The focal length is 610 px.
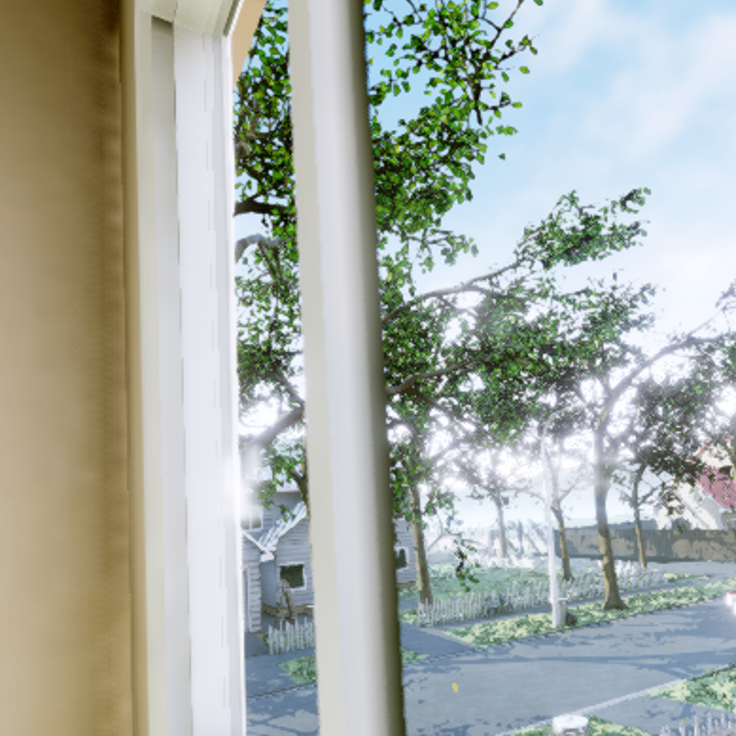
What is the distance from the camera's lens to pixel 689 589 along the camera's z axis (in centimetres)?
2837

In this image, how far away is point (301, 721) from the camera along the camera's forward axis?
46.6 ft

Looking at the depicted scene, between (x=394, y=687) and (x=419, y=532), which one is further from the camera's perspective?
(x=419, y=532)

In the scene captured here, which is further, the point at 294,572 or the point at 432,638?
the point at 294,572

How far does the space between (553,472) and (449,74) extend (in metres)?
30.2

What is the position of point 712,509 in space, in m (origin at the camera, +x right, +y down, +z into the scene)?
(27.00, 11.23, 44.40)

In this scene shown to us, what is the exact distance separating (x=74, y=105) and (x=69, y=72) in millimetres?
75

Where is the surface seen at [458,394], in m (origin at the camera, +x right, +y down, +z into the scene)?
(3.33, 1.10, 21.67)

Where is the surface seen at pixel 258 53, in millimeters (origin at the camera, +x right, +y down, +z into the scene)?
(-1382, -3995, 8719)

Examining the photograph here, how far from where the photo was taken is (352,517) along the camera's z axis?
441 mm

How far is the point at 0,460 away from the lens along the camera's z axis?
1268 millimetres

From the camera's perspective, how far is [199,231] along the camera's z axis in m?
1.01

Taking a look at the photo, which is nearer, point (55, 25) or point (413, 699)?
point (55, 25)

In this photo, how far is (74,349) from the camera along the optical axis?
138cm

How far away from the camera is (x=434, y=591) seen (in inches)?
1309

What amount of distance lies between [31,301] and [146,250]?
0.51 m

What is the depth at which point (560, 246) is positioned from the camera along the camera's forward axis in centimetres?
1753

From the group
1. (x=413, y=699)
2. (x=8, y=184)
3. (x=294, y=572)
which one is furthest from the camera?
(x=294, y=572)

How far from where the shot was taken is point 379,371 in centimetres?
48

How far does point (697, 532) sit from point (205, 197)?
49236 mm

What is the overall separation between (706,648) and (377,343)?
74.4 feet

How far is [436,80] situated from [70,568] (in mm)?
8408

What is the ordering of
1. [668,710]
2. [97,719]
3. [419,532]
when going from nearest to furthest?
[97,719] → [668,710] → [419,532]
